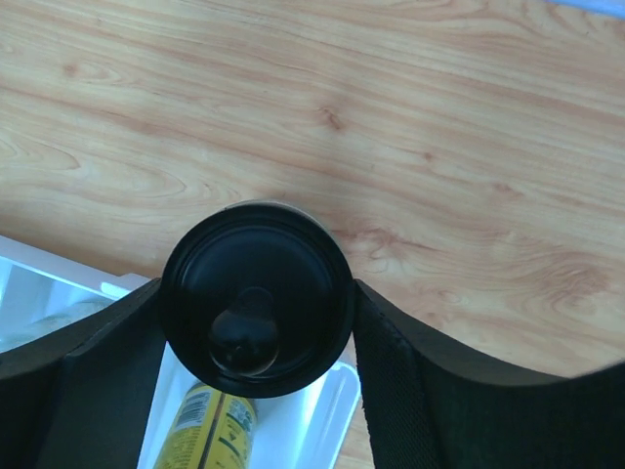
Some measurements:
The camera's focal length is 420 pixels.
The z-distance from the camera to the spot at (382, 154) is 236 mm.
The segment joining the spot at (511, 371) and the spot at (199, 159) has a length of 197 mm.
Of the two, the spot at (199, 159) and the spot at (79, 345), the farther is the spot at (199, 159).
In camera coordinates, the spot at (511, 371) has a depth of 71 mm.
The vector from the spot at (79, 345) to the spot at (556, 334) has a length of 252 mm.
